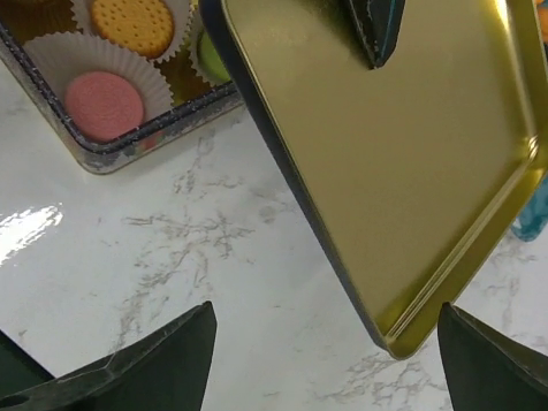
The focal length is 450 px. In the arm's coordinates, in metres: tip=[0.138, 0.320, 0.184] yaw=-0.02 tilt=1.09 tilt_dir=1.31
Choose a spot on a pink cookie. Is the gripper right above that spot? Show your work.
Pink cookie: at (105, 103)
Going straight down, the gripper lands at: (218, 326)
Gap right in the image ≈ -0.080 m
Gap up in the image ≈ 0.135 m
Image right, in the arm's axes = (cos(yaw), sin(yaw)) = (cos(-0.02), sin(-0.02)) = (1.000, -0.020)
Image up, in the arm's axes = (-sin(yaw), cos(yaw)) = (0.020, 1.000)
Move = gap right × image right + gap up × image up = -0.080 × (1.000, -0.020) + 0.135 × (0.020, 1.000) = (-0.077, 0.137) m
Target = tip + move = (0.138, 0.320) + (-0.077, 0.137) = (0.061, 0.457) m
Length of the move = √((-0.077)² + 0.137²) = 0.157 m
Lined up (within 0.02 m)? 0.157 ≥ 0.02, so no
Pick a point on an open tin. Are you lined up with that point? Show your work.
Open tin: at (149, 138)
Going straight down, the gripper lands at: (218, 326)
Gap right in the image ≈ -0.053 m
Gap up in the image ≈ 0.109 m
Image right, in the arm's axes = (cos(yaw), sin(yaw)) = (cos(-0.02), sin(-0.02)) = (1.000, -0.020)
Image up, in the arm's axes = (-sin(yaw), cos(yaw)) = (0.020, 1.000)
Move = gap right × image right + gap up × image up = -0.053 × (1.000, -0.020) + 0.109 × (0.020, 1.000) = (-0.051, 0.110) m
Target = tip + move = (0.138, 0.320) + (-0.051, 0.110) = (0.087, 0.430) m
Length of the move = √((-0.051)² + 0.110²) = 0.121 m
Lined up (within 0.02 m)? 0.121 ≥ 0.02, so no
